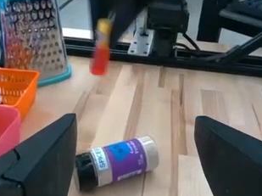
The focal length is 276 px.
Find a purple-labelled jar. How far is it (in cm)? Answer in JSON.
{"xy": [115, 160], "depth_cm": 34.3}
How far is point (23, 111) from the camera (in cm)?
45.8
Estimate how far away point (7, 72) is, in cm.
50.7
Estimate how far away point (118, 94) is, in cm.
54.7
